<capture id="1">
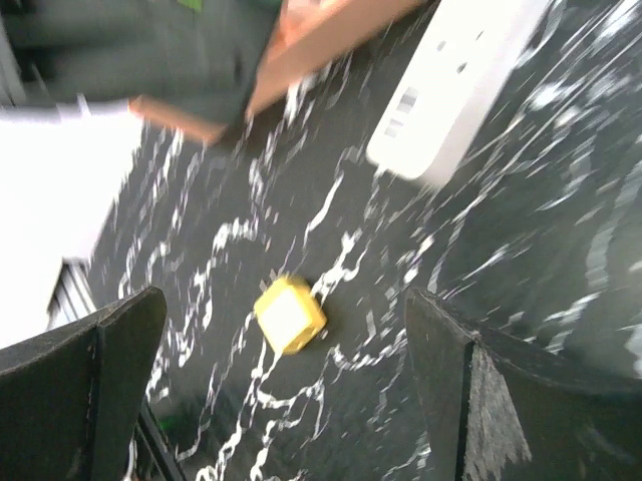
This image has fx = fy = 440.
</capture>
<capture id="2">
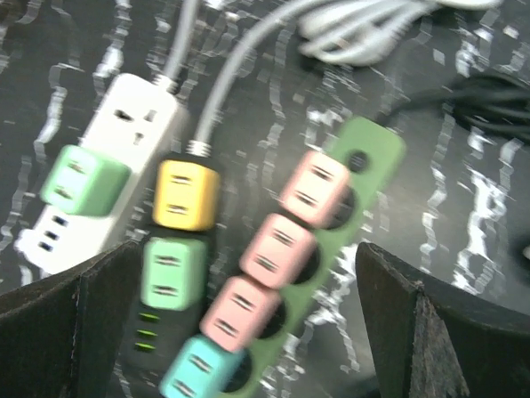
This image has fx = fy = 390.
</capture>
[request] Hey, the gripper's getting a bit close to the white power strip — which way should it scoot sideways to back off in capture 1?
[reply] left
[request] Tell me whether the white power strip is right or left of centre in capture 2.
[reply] left
